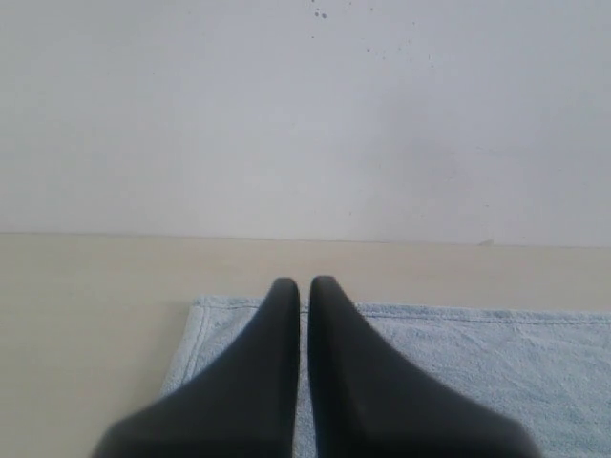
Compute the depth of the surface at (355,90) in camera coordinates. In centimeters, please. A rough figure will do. 63
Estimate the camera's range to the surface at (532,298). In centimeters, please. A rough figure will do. 58
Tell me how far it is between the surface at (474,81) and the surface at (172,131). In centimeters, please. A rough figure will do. 41
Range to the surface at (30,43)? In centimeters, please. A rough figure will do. 60
